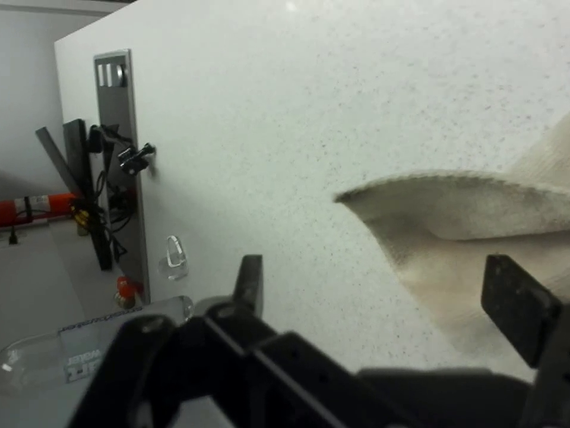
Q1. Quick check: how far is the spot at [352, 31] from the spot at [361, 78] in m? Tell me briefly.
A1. Estimated: 0.033 m.

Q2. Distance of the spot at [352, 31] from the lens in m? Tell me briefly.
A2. It's 0.295 m away.

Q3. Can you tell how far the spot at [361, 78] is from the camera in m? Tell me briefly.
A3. Depth: 0.293 m.

